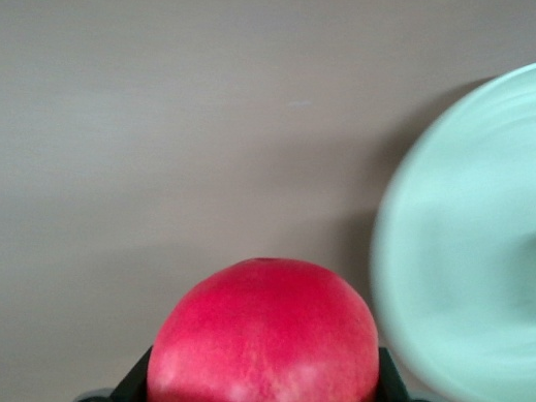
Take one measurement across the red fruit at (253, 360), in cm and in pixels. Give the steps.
Actual size ≈ 7.2 cm
Endpoints: (150, 360), (377, 360)
Apparent size = 377 - 150 = 227 px
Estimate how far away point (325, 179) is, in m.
0.26
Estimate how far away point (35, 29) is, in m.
0.23
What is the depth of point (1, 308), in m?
0.27
